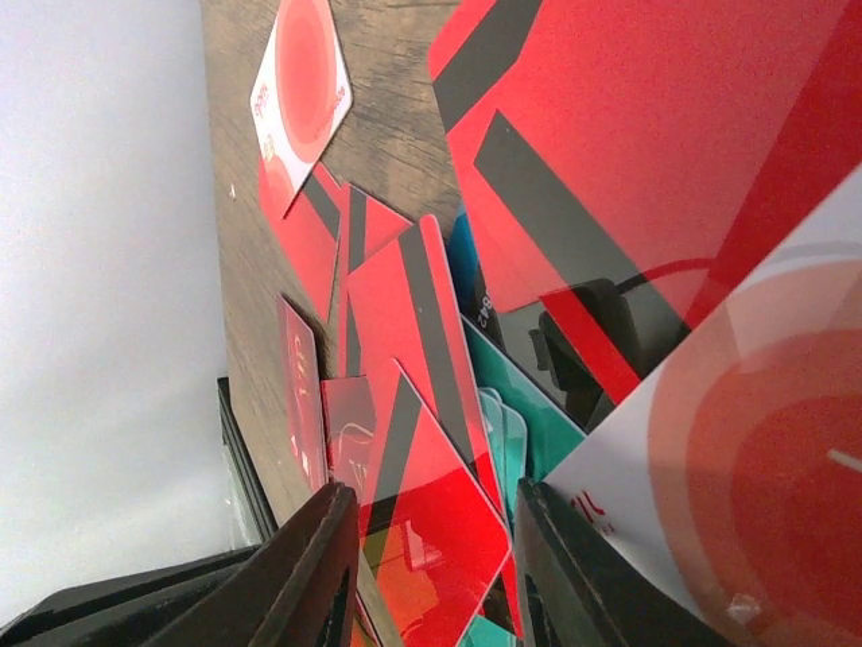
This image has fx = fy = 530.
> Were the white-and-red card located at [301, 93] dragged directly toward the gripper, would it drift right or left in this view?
right
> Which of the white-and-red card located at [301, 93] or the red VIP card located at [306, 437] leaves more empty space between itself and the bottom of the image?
the white-and-red card
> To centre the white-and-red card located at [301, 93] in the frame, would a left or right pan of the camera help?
left
